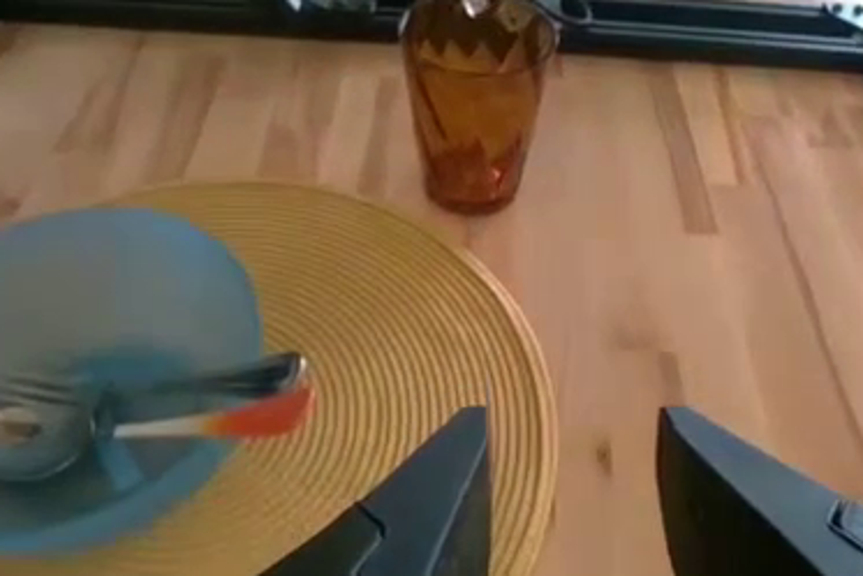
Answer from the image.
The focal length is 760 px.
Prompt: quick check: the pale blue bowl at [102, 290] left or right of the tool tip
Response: Left

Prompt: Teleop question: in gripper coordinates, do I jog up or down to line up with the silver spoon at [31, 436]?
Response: Down

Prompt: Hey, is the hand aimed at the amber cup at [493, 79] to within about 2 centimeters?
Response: Nope

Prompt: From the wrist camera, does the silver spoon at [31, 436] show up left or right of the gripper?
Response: Left

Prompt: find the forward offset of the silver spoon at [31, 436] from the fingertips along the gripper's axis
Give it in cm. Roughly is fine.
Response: ~21 centimeters

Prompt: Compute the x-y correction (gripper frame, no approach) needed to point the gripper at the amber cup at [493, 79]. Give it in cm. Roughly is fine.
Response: 2 centimeters to the left, 3 centimeters up

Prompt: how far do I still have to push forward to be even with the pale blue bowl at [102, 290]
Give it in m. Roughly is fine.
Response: ~0.26 meters

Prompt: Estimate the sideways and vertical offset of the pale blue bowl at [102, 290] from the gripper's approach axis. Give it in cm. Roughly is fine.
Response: 22 centimeters to the left, 6 centimeters down

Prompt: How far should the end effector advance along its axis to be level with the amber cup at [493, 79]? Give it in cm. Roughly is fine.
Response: ~32 centimeters

